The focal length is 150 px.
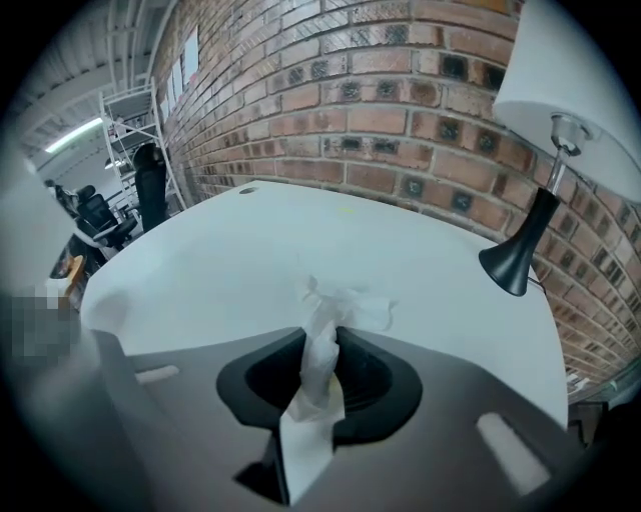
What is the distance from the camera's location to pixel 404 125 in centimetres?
20.3

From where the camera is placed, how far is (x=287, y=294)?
0.14m

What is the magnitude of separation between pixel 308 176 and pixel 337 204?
0.515ft

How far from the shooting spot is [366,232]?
0.730 feet

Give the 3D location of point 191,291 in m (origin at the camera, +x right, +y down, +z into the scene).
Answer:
(-0.150, 0.043, 0.141)

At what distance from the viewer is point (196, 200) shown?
44.11 inches

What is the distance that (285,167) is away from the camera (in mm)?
409

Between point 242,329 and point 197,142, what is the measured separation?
1089 mm

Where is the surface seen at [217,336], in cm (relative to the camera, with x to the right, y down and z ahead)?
(-9.0, 7.2, 10.7)

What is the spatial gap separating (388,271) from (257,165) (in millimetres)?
543

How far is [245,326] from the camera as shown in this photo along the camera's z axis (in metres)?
0.12

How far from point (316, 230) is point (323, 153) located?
0.23 meters

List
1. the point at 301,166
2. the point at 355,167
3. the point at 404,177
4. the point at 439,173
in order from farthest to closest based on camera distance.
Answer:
the point at 301,166 > the point at 355,167 > the point at 404,177 > the point at 439,173

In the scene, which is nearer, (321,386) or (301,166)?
(321,386)

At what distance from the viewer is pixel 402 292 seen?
141mm

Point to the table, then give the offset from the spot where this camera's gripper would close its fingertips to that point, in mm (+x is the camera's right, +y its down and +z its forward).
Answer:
(230,249), offset (-122, -61, 91)

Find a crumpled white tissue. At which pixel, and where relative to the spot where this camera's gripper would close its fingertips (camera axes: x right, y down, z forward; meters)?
[337, 304], offset (0.021, -0.009, 0.022)

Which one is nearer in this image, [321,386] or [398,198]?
[321,386]

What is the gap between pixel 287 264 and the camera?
6.84 inches
